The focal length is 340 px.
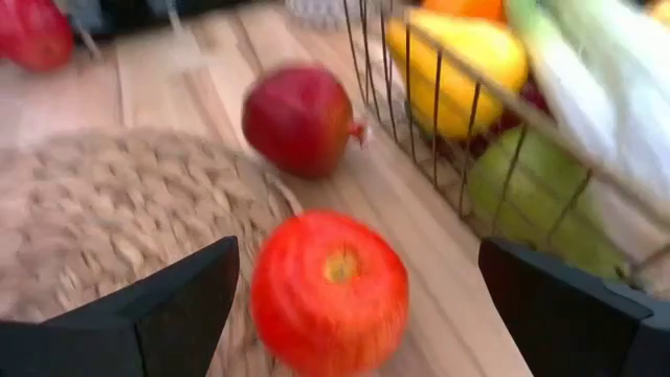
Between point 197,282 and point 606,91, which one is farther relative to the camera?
point 606,91

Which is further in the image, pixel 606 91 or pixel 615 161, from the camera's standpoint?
pixel 606 91

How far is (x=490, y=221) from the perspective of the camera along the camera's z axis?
0.213 m

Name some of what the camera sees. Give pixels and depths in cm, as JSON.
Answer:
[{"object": "green pear", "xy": [529, 199], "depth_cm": 18.0}, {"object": "darker apple", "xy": [298, 117], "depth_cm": 21.8}]

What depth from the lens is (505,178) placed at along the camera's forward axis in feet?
0.613

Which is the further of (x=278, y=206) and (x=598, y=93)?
(x=278, y=206)

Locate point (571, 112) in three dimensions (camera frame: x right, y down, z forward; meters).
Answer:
(0.111, -0.036, 0.157)

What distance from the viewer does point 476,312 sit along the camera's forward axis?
203mm

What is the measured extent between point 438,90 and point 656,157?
0.104m

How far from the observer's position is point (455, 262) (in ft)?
0.735

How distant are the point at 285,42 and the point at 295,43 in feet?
0.044

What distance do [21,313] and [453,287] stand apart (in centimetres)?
25.9

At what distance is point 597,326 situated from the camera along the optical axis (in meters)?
0.067

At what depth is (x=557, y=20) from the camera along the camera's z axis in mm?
199

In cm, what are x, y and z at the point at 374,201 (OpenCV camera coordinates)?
(3.1, 0.9, 25.6)

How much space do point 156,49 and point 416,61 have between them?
350 mm

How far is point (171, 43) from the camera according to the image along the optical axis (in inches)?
16.51

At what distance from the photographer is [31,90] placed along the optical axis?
1.189 ft
